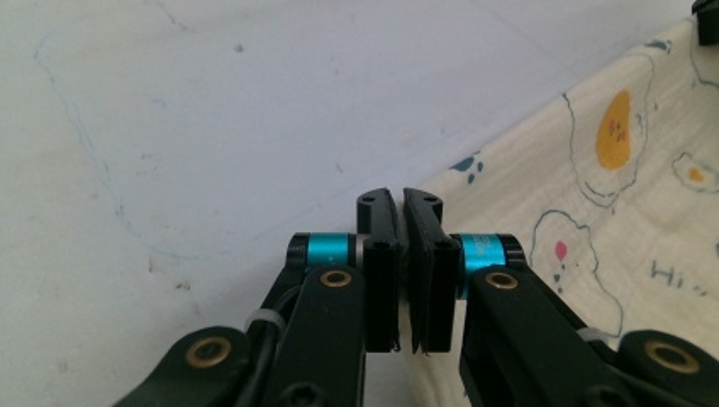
If I'm looking through this camera, how far away is the spot at 706,236? In cm, please. Just the number.
=> 19.0
Estimate the distance between the camera and the spot at 226,233. In cm, please. Just the number.
=> 15.1
For this photo, is the spot at 241,204 or the spot at 80,346 closer to the camera?
=> spot at 80,346
Pick the farther one: the spot at 292,155 or the spot at 121,24.
=> spot at 121,24
How far is the spot at 292,155 located from the spot at 241,204? In cm, please. Just the number.
=> 3.6
i need the depth for the spot at 284,143
In cm, please. Just the number.
=> 18.2
How far would I have to move to get from the spot at 226,233 to the spot at 80,346 in a straight line? In cm, please. Just the number.
=> 6.0
Distance of the spot at 121,24 relative to the spot at 706,236? In cm, please. Just the number.
=> 34.3
